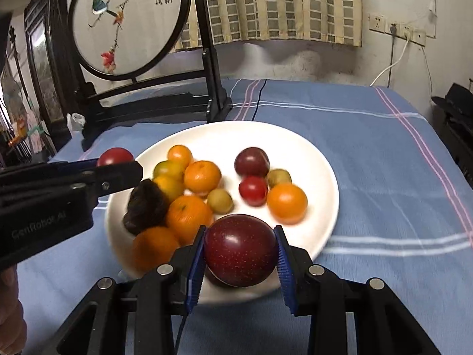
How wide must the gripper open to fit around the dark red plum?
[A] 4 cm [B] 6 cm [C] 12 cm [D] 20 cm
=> A
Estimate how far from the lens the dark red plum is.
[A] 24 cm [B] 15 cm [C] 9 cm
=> C
